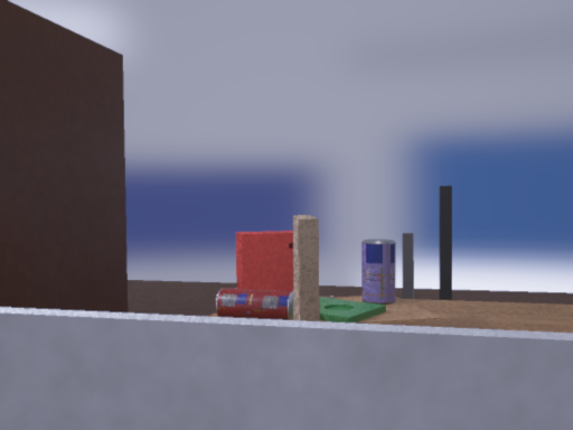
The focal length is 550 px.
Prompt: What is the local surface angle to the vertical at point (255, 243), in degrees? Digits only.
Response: 0

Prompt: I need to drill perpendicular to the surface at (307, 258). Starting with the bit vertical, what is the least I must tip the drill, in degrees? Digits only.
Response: 90

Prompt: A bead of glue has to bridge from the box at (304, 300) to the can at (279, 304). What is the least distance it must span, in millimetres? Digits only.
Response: 15

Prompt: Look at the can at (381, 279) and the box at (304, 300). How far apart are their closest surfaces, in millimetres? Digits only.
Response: 224

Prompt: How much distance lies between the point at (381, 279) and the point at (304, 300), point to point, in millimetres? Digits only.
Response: 361

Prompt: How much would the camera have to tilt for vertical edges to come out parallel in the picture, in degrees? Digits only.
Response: 2

